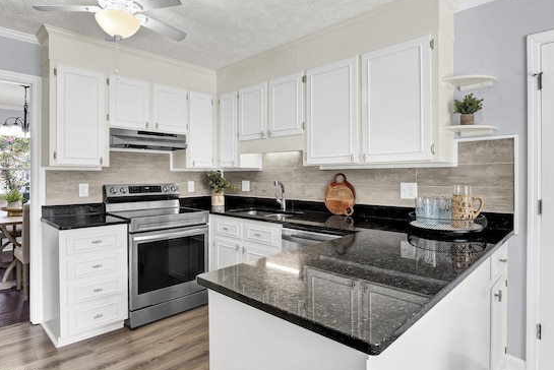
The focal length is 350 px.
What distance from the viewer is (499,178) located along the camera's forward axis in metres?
2.24

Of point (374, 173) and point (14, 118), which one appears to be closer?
point (374, 173)

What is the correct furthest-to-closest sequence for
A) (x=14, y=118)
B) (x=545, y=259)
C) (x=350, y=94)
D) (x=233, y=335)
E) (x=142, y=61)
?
(x=14, y=118)
(x=142, y=61)
(x=350, y=94)
(x=545, y=259)
(x=233, y=335)

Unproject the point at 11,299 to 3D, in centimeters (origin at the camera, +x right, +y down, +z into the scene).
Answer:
(-270, 116, 352)

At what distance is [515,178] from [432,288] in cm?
153

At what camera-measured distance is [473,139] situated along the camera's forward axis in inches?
90.4

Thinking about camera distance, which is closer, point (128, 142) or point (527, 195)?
point (527, 195)

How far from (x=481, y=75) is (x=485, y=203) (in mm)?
822

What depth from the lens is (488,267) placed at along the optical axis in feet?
5.70

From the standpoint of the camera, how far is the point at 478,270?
1.58 meters

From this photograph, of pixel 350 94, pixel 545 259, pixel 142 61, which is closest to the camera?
pixel 545 259

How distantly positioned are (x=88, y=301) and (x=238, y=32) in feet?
7.92

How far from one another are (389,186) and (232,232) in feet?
4.73

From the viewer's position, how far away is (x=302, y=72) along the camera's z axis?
2942 millimetres

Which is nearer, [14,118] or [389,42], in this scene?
[389,42]

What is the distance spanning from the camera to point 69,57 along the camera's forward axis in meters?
2.79

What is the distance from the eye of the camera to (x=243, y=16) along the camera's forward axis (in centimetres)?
253

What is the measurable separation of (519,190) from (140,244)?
2.78 metres

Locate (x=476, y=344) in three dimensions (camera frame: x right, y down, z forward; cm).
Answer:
(90, 72, 159)

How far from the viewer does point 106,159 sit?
2995 mm

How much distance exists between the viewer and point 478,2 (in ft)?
7.41

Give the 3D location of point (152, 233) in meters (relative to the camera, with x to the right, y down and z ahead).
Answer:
(-1.05, 0.41, 2.94)

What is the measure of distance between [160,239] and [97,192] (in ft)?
2.70
